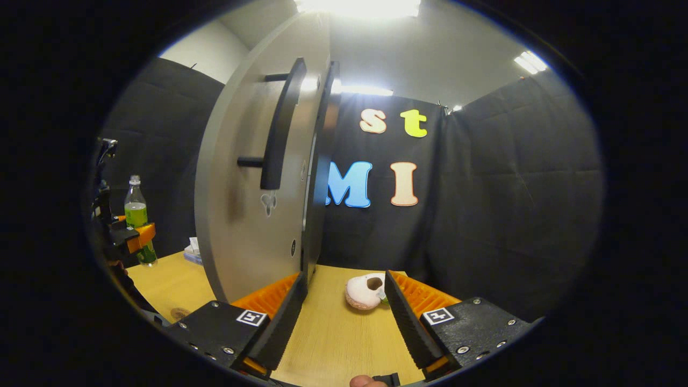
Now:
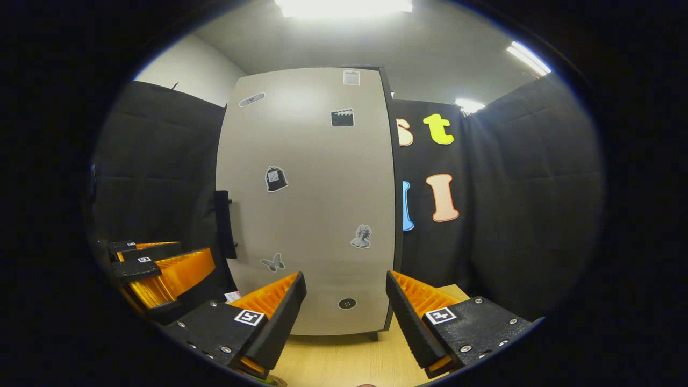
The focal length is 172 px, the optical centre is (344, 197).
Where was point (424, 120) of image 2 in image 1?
[402, 114]
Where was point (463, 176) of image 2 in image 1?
[429, 167]
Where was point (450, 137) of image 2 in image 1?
[424, 131]
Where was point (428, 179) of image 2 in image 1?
[392, 165]
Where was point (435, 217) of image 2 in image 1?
[393, 200]
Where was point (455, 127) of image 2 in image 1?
[432, 123]
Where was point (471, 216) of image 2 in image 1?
[431, 205]
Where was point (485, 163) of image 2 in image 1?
[454, 157]
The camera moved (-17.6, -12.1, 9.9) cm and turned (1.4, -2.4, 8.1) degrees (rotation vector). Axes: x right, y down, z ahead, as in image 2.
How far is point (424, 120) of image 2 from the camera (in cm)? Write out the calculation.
In image 1: (402, 114)
Lens distortion: too large to triangulate
Depth ≈ 94.1 cm
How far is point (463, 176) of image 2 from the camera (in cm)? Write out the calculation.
In image 1: (429, 167)
Lens distortion: too large to triangulate
Depth ≈ 84.1 cm
